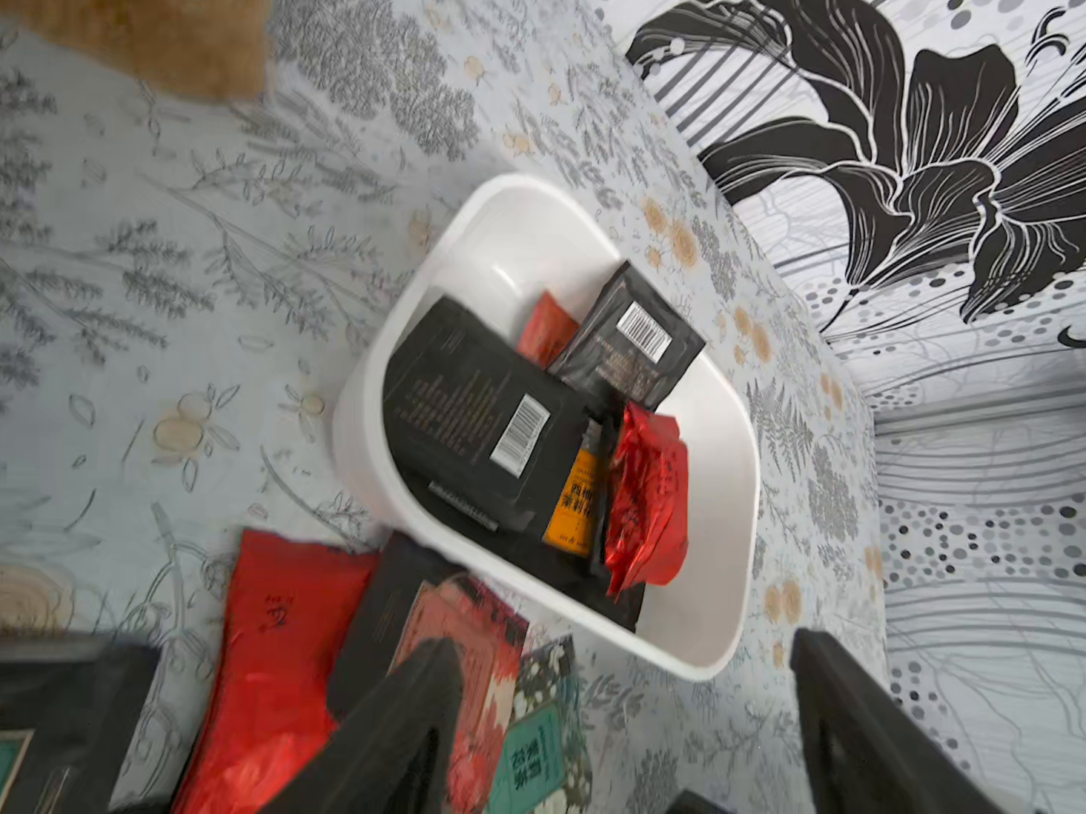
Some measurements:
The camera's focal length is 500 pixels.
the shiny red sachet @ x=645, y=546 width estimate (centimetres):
4
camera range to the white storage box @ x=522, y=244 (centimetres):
26
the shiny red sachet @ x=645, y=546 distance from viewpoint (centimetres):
25
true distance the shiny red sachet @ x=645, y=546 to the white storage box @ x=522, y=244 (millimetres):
157
